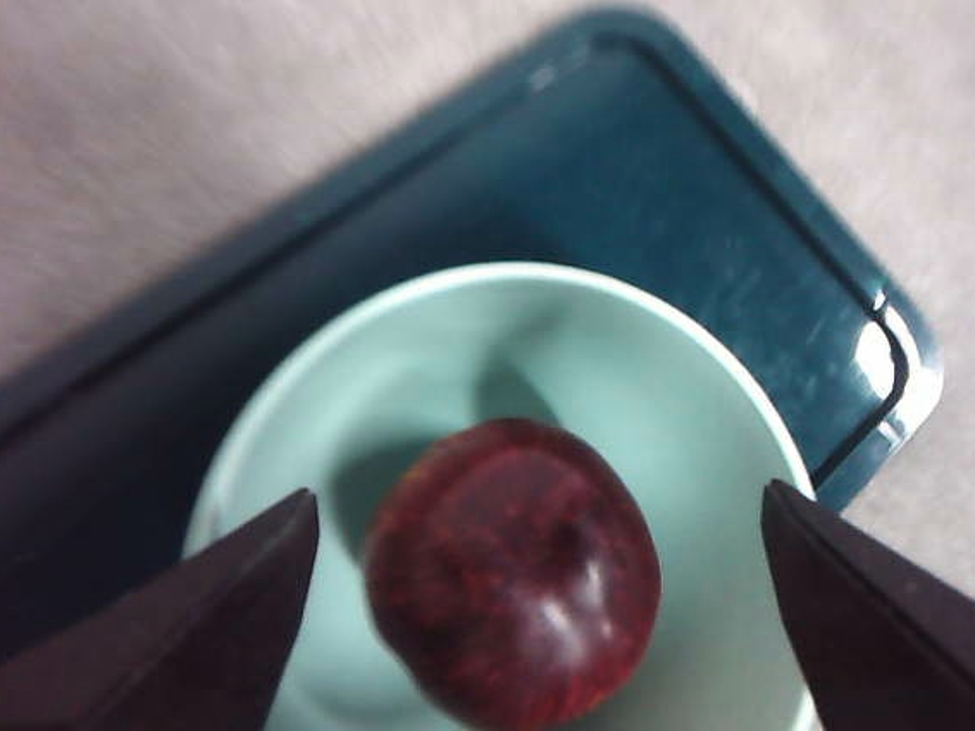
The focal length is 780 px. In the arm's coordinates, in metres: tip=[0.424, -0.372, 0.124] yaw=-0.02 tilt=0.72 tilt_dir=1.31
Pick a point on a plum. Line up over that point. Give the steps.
Plum: pixel (510, 573)
Where the gripper would land: (517, 522)
Gap right in the image: about -0.001 m
Gap up in the image: about -0.009 m
Image right, in the arm's axes = (cos(yaw), sin(yaw)) = (cos(-0.02), sin(-0.02)) = (1.000, -0.020)
Image up, in the arm's axes = (-sin(yaw), cos(yaw)) = (0.020, 1.000)
Move = gap right * image right + gap up * image up = -0.001 * (1.000, -0.020) + (-0.009) * (0.020, 1.000) = (-0.001, -0.009) m
Target = tip + move = (0.424, -0.372) + (-0.001, -0.009) = (0.423, -0.381) m
Distance to move = sqrt((-0.001)^2 + (-0.009)^2) = 0.009 m
Already lined up (within 0.02 m)? 0.009 < 0.02, so yes
